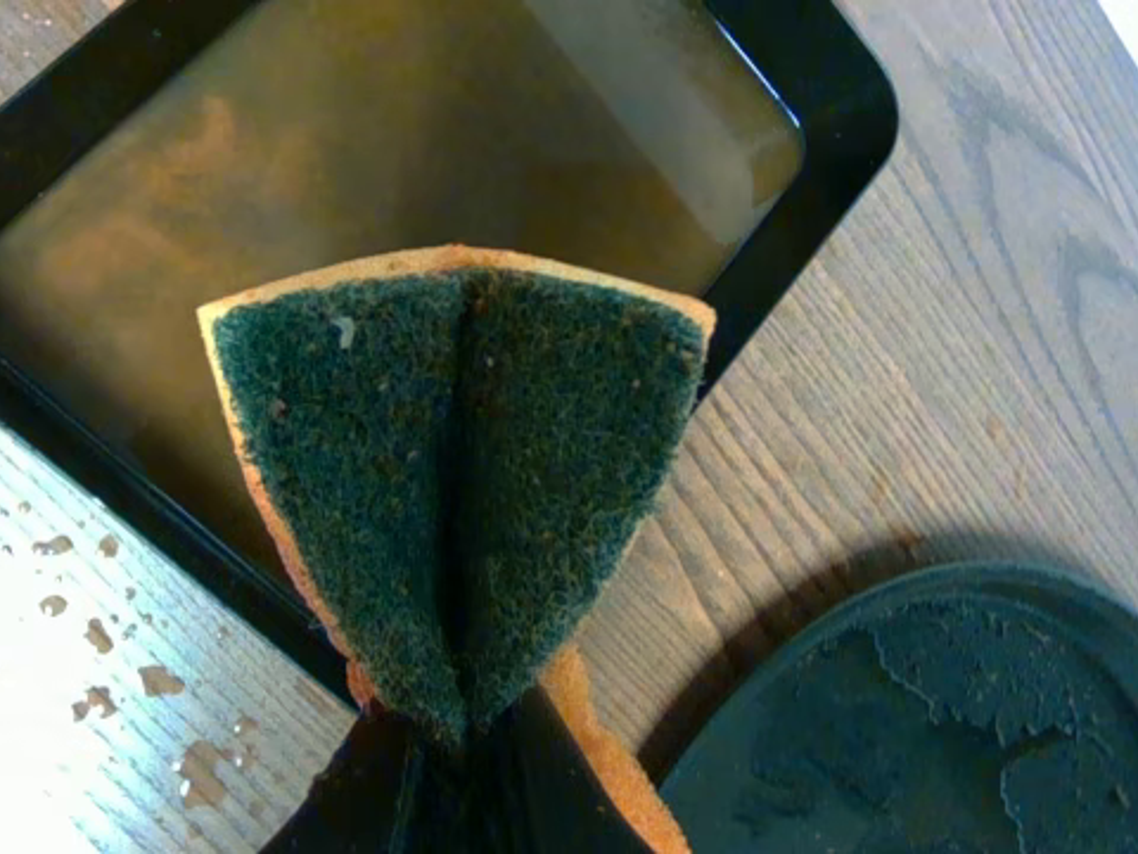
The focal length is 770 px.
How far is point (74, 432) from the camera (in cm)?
21.4
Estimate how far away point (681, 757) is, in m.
0.270
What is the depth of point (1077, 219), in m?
0.350
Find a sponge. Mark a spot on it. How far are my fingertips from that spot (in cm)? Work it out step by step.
Where the fingertips would meet: pixel (450, 700), depth ≈ 9.5 cm
Sponge: pixel (458, 383), depth ≈ 8.2 cm
Ahead = object depth − fingertip depth = 8.2 − 9.5 = -1.3 cm
Right of the fingertips ≈ 0.1 cm
Down from the fingertips ≈ -3.8 cm
Straight-line distance = √(ahead² + right² + down²) = √((-1.3)² + 0.1² + (-3.8)²) = 4.0 cm
